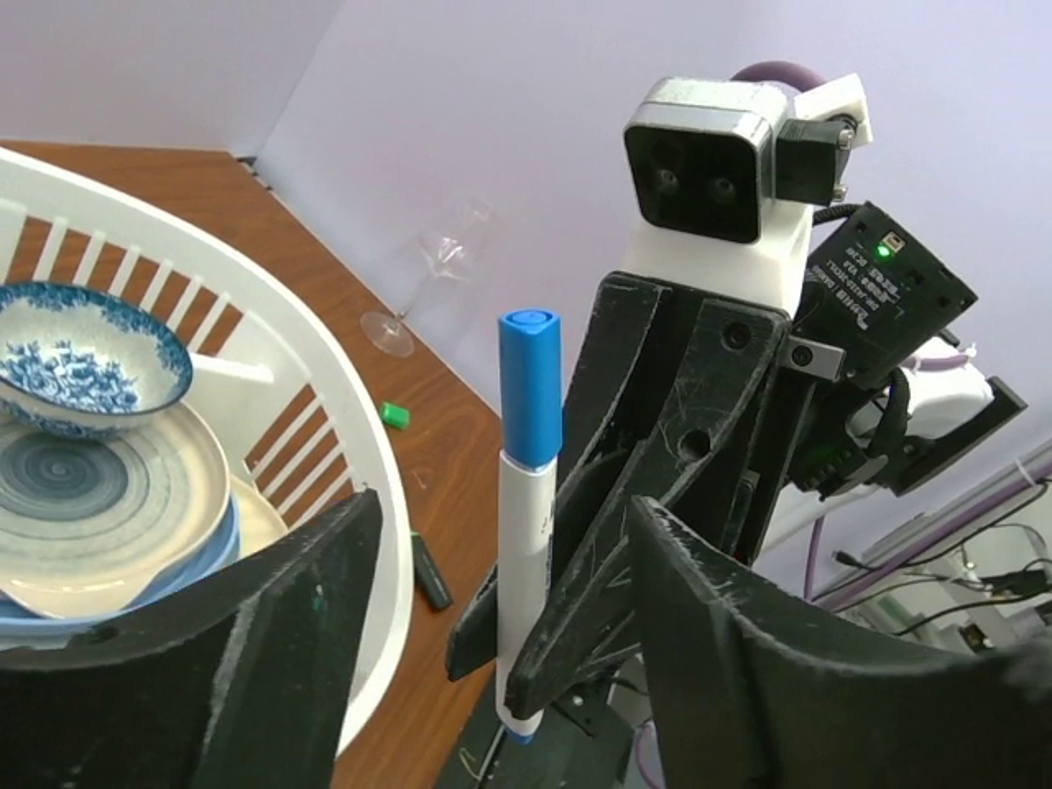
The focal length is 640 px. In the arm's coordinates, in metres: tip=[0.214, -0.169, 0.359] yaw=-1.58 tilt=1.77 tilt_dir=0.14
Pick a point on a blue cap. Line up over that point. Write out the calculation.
Blue cap: pixel (531, 344)
Going straight down, the gripper lands at: (501, 505)
Gap right in the image ≈ -0.022 m (measured parallel to the ground, though from here the point appears right of the landing spot)
Gap up in the image ≈ -0.004 m
Image right, in the arm's axes = (cos(yaw), sin(yaw)) = (cos(-1.58), sin(-1.58)) = (-0.009, -1.000)
Image up, in the arm's axes = (-sin(yaw), cos(yaw)) = (1.000, -0.009)
Move = gap right · image right + gap up · image up = -0.022 · (-0.009, -1.000) + (-0.004) · (1.000, -0.009) = (-0.004, 0.022) m
New position = tip + move = (0.214, -0.169) + (-0.004, 0.022) = (0.210, -0.147) m
Length of the move = √((-0.004)² + 0.022²) = 0.022 m
Already lined up (within 0.02 m)? 0.022 ≥ 0.02, so no
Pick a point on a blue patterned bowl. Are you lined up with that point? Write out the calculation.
Blue patterned bowl: pixel (92, 365)
Going straight down, the gripper lands at: (501, 505)
Gap right in the image ≈ -0.156 m
Gap up in the image ≈ 0.264 m
Image right, in the arm's axes = (cos(yaw), sin(yaw)) = (cos(-1.58), sin(-1.58)) = (-0.009, -1.000)
Image up, in the arm's axes = (-sin(yaw), cos(yaw)) = (1.000, -0.009)
Move = gap right · image right + gap up · image up = -0.156 · (-0.009, -1.000) + 0.264 · (1.000, -0.009) = (0.265, 0.154) m
New position = tip + move = (0.214, -0.169) + (0.265, 0.154) = (0.479, -0.015) m
Length of the move = √(0.265² + 0.154²) = 0.306 m
Lined up (within 0.02 m)? 0.306 ≥ 0.02, so no
